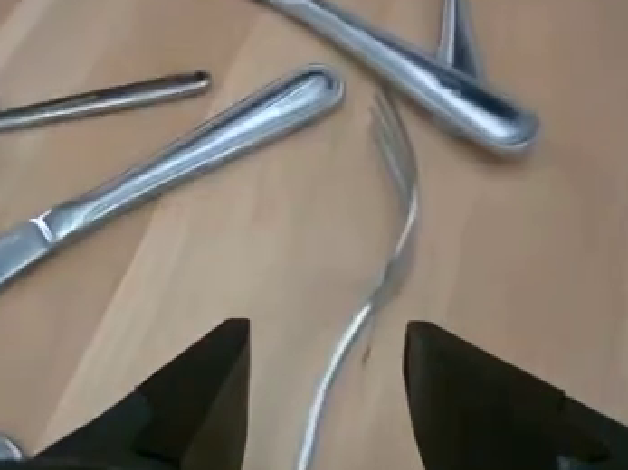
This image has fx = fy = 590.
Query: In this picture, how far from the camera is the surface at [525, 346]? Reply in plain English.
Result: It's 6.6 inches away.
Query: In this picture, how far from the camera is the surface at [361, 152]? Reply in plain English.
Result: It's 7.8 inches away.
Query: In this picture, how far from the camera is the surface at [261, 26]? Reply in plain English.
Result: It's 8.8 inches away.
Query: In this picture, how far from the camera is the surface at [133, 454]? Reply in plain English.
Result: It's 2.2 inches away.
Query: In this picture, how far from the camera is the surface at [525, 78]? Reply in plain English.
Result: It's 8.5 inches away.
Query: In this picture, how far from the camera is the surface at [26, 369]? Reply in plain English.
Result: It's 6.1 inches away.
Query: Say the depth of the surface at [147, 20]. Reply in plain English.
Result: 8.8 inches, roughly.
